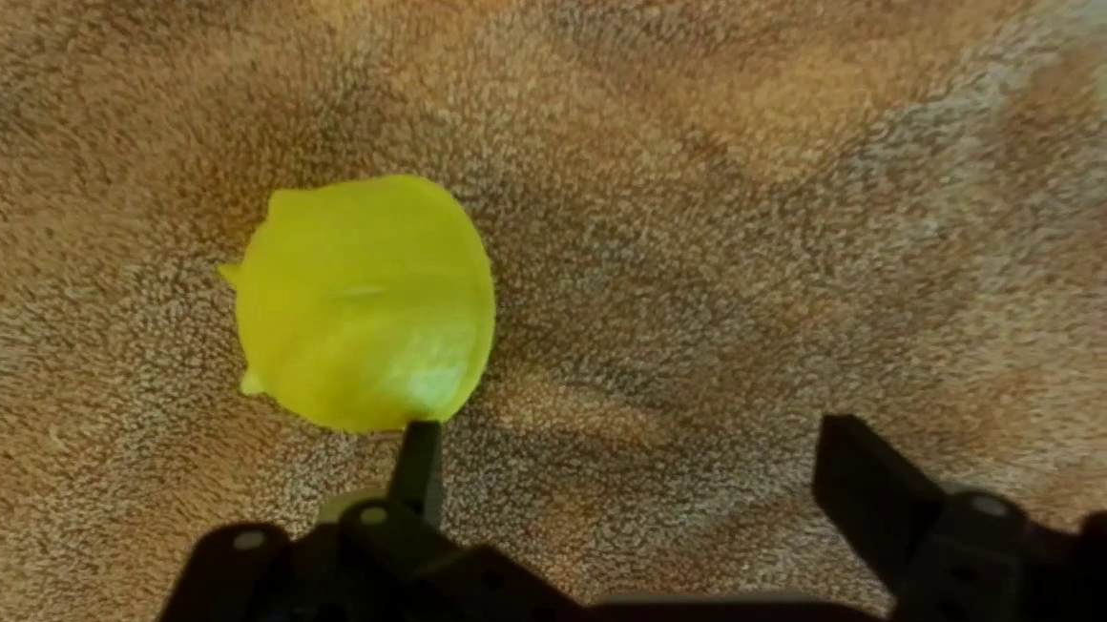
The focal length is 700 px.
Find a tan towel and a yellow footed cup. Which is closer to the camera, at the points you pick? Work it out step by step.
Tan towel: pixel (778, 184), depth: about 17.5 cm
Yellow footed cup: pixel (358, 279), depth: about 14.5 cm
Compare the depths: 14.5 < 17.5
Closer: yellow footed cup
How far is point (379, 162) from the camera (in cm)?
17.3
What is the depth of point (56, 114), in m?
0.169
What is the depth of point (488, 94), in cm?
16.8
